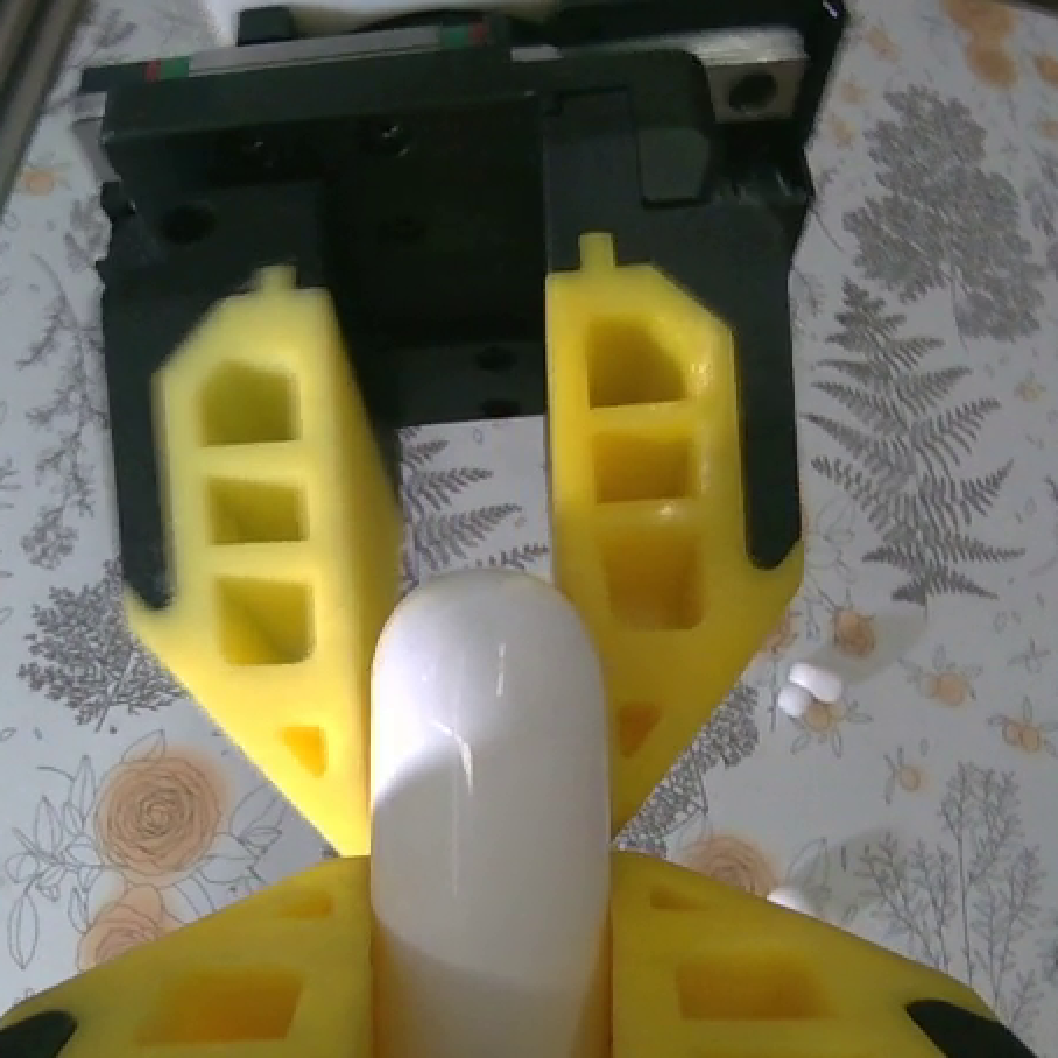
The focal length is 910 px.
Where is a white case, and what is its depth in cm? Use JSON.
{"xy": [485, 702], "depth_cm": 7.6}
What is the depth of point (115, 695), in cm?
30.4
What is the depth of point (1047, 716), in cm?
36.3
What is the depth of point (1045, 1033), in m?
0.319
